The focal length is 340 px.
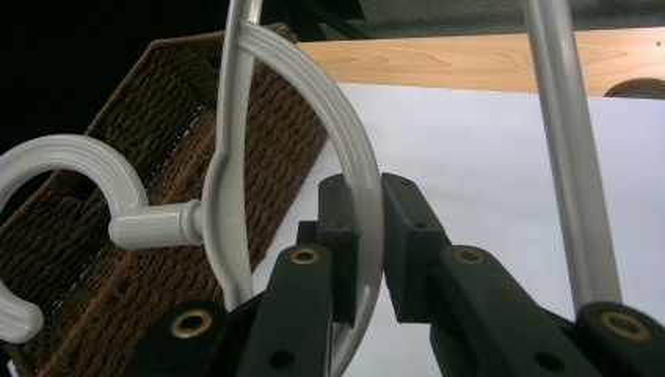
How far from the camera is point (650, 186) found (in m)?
0.227

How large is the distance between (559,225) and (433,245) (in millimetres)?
216

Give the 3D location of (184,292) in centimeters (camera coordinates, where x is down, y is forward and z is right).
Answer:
(8.8, 28.4, -12.3)

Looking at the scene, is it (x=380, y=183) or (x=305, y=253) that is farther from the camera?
(x=380, y=183)

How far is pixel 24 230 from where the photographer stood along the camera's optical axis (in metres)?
0.397

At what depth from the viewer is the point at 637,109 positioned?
0.832ft

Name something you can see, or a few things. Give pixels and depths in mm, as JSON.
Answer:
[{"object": "grey bar", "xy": [361, 195], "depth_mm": 94}, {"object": "hook", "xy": [79, 153], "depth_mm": 90}]

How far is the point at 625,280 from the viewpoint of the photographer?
209 millimetres

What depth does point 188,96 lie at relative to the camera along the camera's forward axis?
517 mm

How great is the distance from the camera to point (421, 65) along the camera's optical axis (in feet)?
1.324

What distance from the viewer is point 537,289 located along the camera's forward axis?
226 mm

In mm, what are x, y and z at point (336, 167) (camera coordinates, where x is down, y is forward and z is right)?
(-22, 358, 5)

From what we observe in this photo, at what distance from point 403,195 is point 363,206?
0.038ft

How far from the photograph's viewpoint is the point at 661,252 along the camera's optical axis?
0.208m

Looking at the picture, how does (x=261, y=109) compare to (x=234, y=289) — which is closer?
(x=234, y=289)

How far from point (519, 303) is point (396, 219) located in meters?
0.033

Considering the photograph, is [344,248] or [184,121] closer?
[344,248]

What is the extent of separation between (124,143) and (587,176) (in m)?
0.526
